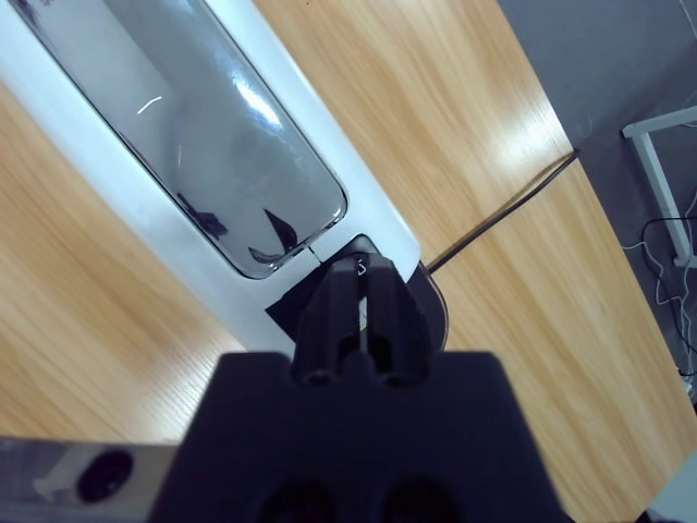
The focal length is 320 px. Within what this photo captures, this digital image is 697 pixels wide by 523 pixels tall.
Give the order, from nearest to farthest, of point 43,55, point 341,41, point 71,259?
point 43,55 → point 71,259 → point 341,41

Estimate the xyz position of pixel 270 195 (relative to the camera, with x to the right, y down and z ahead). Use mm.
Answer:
(-32, -30, 119)

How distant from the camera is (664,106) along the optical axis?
144.2 cm

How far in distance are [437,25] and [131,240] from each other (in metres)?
0.383

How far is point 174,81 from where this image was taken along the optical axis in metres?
0.108

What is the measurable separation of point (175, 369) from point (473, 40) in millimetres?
474

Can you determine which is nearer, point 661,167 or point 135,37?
point 135,37

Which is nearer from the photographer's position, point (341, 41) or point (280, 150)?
point (280, 150)

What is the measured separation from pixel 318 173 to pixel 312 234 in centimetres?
2.3

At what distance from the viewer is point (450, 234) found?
0.380 m

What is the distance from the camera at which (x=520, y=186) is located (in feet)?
1.306

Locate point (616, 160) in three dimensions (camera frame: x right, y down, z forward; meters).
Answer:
(1.132, -0.509, 1.394)

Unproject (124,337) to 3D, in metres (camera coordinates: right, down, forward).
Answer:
(-0.218, 0.056, 0.301)

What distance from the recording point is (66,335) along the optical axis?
0.288 meters

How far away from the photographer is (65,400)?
0.292 meters

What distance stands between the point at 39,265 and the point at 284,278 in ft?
0.968

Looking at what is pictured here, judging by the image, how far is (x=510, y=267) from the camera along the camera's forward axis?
16.05 inches

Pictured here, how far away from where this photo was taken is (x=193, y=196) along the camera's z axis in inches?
4.47

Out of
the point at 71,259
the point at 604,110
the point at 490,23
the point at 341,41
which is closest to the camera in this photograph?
the point at 71,259

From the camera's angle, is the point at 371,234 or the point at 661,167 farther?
the point at 661,167

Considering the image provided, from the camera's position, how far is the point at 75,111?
0.104 metres

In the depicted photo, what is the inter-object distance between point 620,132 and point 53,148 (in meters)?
1.865

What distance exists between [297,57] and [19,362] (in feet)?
1.254
